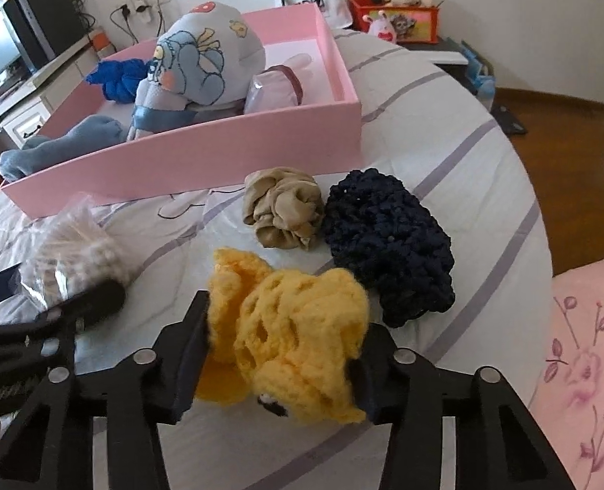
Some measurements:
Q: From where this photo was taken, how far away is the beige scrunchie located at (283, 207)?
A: Close to 10.8 centimetres.
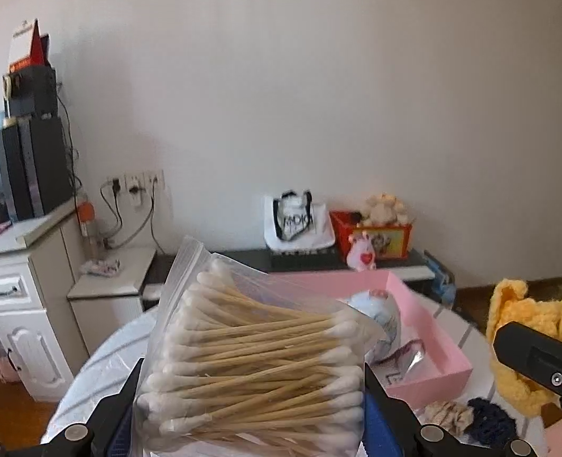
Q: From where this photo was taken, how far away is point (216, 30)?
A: Close to 117.3 centimetres.
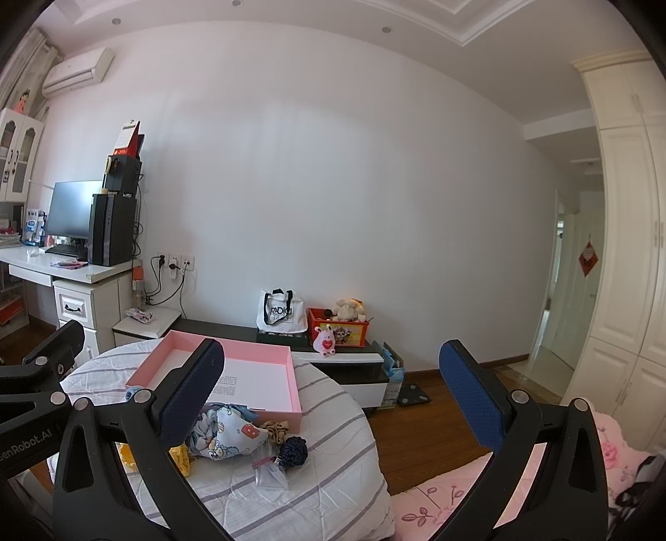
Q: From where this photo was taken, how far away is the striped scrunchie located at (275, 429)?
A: Close to 28.7 centimetres.
